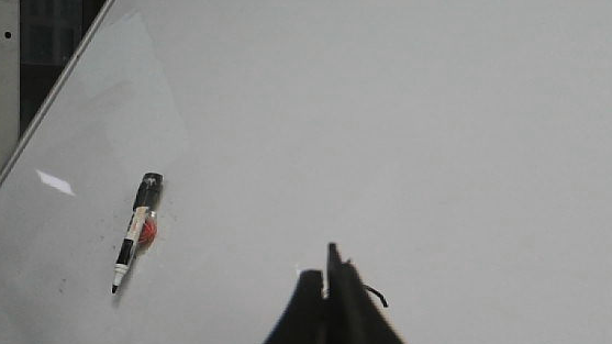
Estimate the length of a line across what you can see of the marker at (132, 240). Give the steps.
Physical size ~ 13.8 cm
Edges: (115, 291), (155, 173)
Size in pixels = sqrt((155 - 115)**2 + (291 - 173)**2) = 125 px
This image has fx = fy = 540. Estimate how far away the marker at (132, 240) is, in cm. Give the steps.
Depth = focal length * physical size / size in pixels = 540 * 13.8 / 125 = 59.6 cm
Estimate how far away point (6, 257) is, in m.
0.747
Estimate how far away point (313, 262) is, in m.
0.510
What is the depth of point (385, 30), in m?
0.581
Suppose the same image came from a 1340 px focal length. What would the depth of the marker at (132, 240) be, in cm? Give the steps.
Depth = focal length * physical size / size in pixels = 1340 * 13.8 / 125 = 147.9 cm
